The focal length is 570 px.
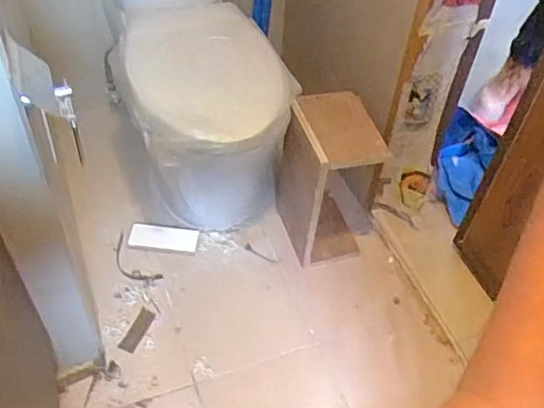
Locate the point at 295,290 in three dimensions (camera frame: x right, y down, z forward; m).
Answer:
(0.061, 0.225, 1.486)

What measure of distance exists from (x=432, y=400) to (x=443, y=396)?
2.8 cm

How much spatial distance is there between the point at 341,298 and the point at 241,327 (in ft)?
0.877

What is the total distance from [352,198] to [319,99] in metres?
0.353

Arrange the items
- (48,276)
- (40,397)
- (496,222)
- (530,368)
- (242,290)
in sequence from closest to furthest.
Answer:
(530,368) < (48,276) < (40,397) < (496,222) < (242,290)

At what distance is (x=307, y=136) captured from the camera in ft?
4.164

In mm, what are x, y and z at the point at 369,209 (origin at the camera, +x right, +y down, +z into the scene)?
(270, 14, 1585)

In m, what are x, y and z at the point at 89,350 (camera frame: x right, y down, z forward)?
(-0.419, 0.337, 1.316)

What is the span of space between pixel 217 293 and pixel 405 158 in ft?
1.942

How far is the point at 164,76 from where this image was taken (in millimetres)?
1321

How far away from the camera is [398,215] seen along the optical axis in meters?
1.567

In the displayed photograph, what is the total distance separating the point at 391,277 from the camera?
1.511m

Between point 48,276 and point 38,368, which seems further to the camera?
point 38,368

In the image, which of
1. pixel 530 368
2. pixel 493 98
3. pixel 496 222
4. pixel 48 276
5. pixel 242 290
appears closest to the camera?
pixel 530 368

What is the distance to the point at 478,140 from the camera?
65.82 inches

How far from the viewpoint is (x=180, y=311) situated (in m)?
1.414

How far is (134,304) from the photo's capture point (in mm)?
1416

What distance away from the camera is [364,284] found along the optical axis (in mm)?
1501

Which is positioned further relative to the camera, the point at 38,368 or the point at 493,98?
the point at 493,98

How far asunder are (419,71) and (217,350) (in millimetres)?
793

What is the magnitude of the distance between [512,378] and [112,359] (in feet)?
3.753

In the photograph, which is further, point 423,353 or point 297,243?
point 297,243

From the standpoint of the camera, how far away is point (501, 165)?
1.249 meters
